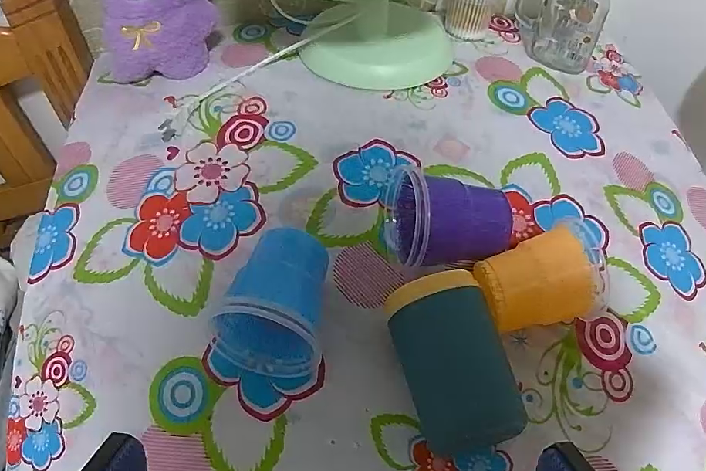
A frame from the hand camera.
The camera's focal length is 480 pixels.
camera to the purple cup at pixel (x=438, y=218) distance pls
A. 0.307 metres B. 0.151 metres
A
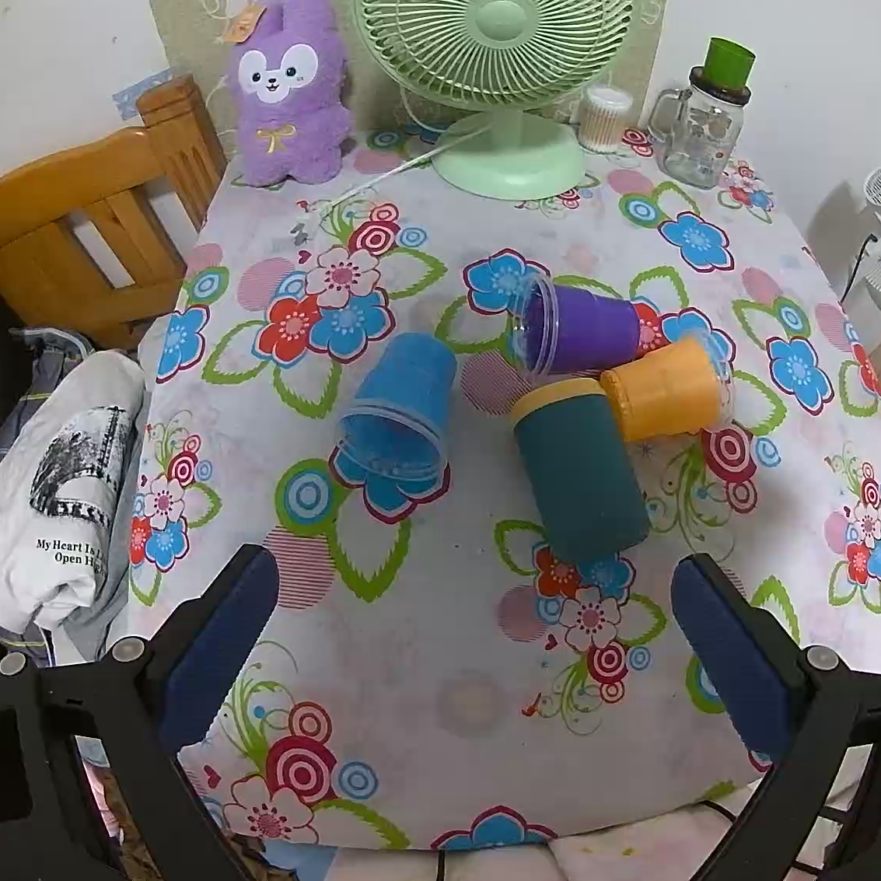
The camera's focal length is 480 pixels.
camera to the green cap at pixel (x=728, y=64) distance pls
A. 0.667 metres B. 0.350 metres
B
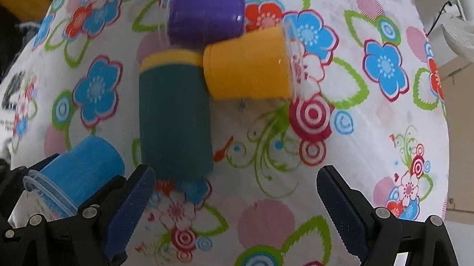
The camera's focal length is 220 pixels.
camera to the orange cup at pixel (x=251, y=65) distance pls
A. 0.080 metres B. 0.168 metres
B
